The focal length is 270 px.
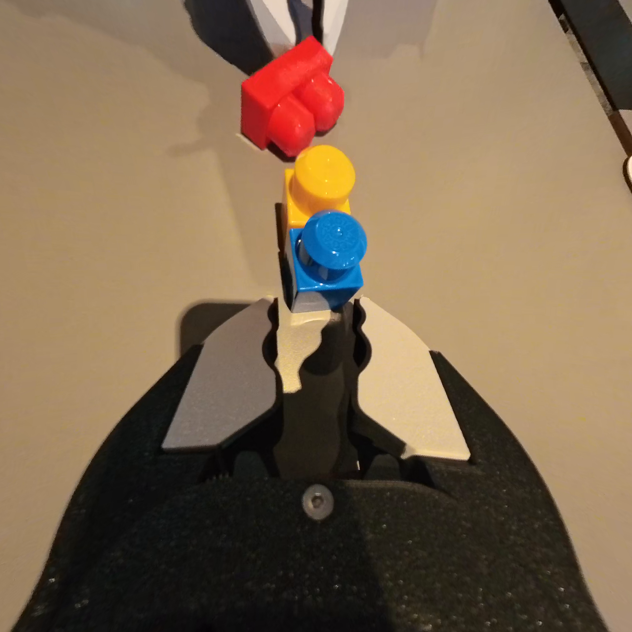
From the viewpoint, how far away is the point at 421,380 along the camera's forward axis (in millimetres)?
78

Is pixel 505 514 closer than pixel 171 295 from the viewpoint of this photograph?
Yes

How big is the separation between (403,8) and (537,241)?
9.53 inches

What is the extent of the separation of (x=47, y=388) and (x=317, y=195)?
150 mm

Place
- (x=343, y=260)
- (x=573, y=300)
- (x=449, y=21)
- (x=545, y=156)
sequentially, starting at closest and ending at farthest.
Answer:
1. (x=343, y=260)
2. (x=573, y=300)
3. (x=545, y=156)
4. (x=449, y=21)

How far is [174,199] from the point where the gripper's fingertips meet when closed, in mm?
102

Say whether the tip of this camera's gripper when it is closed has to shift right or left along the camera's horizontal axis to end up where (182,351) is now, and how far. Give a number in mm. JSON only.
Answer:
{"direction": "left", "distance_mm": 68}

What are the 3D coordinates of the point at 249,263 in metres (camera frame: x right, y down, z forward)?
(-0.039, -0.031, 0.155)

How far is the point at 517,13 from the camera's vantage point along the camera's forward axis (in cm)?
27.0

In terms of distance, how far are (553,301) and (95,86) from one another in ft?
1.09

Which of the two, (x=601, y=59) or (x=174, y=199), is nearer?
(x=174, y=199)

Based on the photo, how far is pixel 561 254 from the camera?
20.0 centimetres

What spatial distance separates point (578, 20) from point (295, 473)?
521 mm

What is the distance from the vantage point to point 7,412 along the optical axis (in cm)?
11.7

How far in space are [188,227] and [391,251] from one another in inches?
4.93

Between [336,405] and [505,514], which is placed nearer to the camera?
[505,514]

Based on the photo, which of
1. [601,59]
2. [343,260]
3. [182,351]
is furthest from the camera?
[601,59]

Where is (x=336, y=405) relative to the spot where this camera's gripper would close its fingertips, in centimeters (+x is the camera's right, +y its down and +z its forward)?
(1.2, 5.9, 0.1)

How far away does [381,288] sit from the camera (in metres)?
0.17

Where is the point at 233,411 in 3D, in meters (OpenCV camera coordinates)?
(-0.021, 0.025, 0.068)

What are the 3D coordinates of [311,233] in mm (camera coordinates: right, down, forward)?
(-2, -32, 104)

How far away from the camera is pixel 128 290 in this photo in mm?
139

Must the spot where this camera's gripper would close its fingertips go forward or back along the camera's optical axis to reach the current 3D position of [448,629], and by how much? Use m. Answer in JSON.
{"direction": "back", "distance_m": 0.107}

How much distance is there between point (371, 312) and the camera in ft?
0.36

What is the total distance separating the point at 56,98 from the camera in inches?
6.22

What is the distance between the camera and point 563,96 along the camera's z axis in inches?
9.83

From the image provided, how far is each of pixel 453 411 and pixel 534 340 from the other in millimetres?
153
